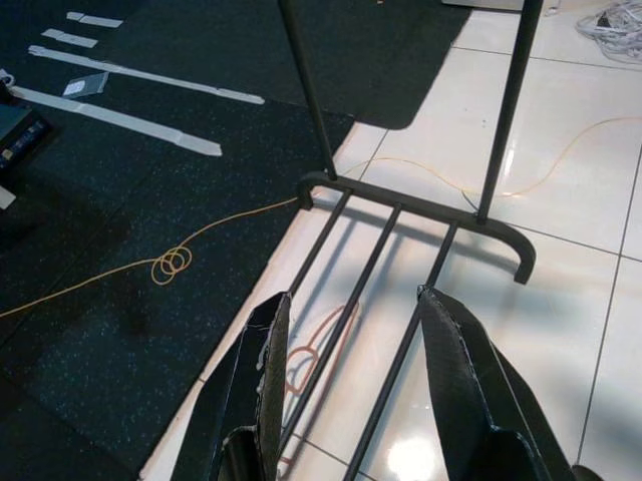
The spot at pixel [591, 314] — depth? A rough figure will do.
0.68 m
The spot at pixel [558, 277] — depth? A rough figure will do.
0.73 m
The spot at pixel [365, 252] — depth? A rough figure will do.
0.83 m
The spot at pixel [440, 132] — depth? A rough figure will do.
0.95 m
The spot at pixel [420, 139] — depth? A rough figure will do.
0.95 m
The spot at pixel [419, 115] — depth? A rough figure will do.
0.99 m
